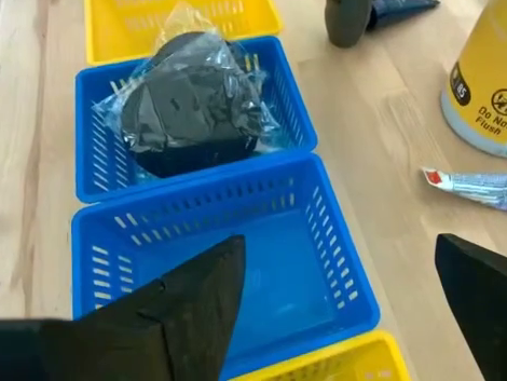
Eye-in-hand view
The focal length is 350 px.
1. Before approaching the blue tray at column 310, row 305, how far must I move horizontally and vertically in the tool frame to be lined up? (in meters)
left 0.007; down 0.101
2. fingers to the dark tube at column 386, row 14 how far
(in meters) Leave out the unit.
0.326
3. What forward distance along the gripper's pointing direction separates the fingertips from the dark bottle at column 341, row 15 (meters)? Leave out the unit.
0.259
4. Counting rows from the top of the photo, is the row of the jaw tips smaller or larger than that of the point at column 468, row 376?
smaller
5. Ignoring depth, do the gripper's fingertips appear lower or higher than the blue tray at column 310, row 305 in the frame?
higher
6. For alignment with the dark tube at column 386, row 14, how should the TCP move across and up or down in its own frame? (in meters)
right 0.073; up 0.099
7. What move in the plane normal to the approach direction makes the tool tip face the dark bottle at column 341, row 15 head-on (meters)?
right 0.022; up 0.093
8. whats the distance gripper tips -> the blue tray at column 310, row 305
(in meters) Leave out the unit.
0.141
